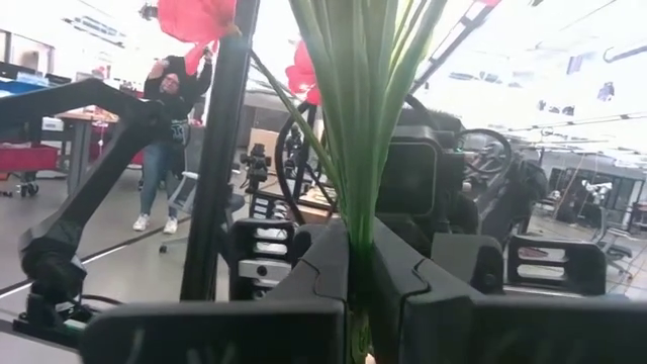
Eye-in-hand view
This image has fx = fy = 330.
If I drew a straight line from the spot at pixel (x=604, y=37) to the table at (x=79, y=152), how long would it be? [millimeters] 5900 millimeters
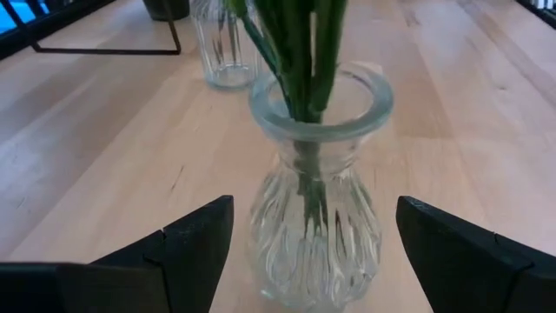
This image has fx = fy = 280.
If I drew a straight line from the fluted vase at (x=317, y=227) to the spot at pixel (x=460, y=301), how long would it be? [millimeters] 67 millimeters
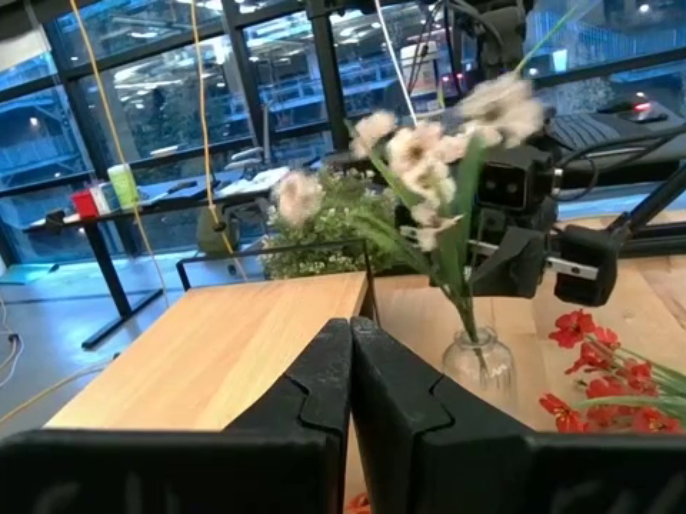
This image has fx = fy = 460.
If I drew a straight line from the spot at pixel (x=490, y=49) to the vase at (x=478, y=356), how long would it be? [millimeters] 331 millimeters
